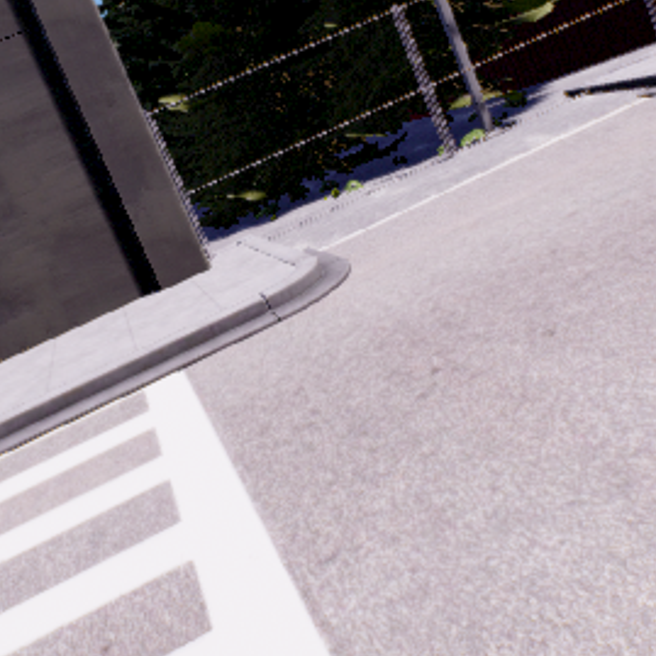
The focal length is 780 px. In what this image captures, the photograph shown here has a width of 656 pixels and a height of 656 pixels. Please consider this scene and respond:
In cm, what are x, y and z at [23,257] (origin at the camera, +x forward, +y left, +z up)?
(1268, 521, 122)

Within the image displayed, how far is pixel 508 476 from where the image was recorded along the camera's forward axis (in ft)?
16.2

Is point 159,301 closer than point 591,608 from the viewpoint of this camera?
No

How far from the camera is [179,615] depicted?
4823 mm

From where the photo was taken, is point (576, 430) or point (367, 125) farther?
point (367, 125)

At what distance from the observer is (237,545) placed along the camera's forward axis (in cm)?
532

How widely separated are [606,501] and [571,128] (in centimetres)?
1091

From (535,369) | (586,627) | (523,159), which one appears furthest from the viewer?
(523,159)

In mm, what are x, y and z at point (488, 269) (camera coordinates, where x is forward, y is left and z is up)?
(8610, -1668, 680)

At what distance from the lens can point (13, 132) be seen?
12239mm

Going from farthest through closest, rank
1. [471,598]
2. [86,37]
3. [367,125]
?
[367,125]
[86,37]
[471,598]

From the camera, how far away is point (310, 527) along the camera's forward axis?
5.19m

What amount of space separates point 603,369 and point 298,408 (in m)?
2.56

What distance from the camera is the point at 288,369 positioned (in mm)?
8061

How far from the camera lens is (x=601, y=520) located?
14.1 feet

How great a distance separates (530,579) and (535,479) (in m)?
0.84

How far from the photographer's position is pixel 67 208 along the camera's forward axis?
12750mm

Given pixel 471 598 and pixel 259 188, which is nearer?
pixel 471 598

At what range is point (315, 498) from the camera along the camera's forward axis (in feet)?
18.1

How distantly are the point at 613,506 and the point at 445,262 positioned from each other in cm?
538

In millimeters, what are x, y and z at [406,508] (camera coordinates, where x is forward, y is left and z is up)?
(5010, -436, -1056)

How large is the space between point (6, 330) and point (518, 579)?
1088cm

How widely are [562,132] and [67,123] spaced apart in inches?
338
